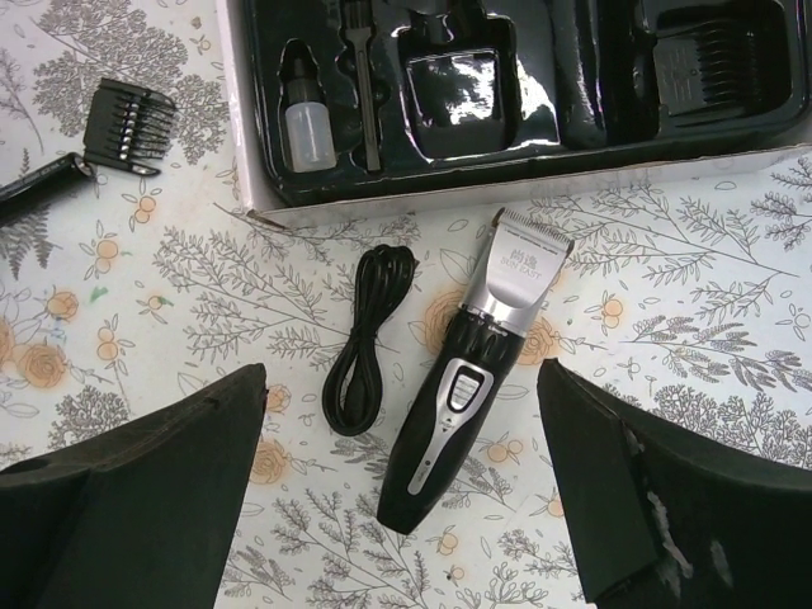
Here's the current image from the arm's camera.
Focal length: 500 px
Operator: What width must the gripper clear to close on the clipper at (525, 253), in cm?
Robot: Best guess: 3.5 cm.
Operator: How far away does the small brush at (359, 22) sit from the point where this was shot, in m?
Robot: 0.233 m from the camera.
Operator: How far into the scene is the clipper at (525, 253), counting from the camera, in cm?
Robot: Approximately 25.6 cm.
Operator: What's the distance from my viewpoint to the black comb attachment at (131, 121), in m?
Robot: Around 0.284 m.
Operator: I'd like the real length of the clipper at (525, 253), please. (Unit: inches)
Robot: It comes to about 7.1 in.
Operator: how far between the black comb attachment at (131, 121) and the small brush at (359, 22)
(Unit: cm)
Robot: It's about 14.8 cm.
